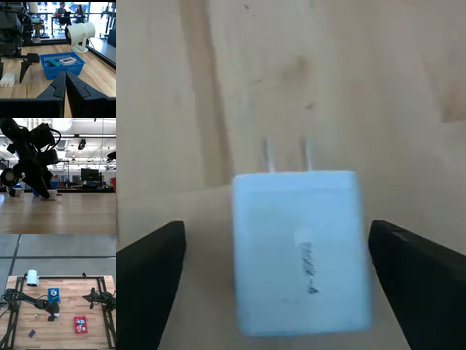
Input: How much left-right adjustment before the fingers are lined up with the white charger at (x=301, y=251) (meters)? Just the number. Positive means left.
Output: -0.004
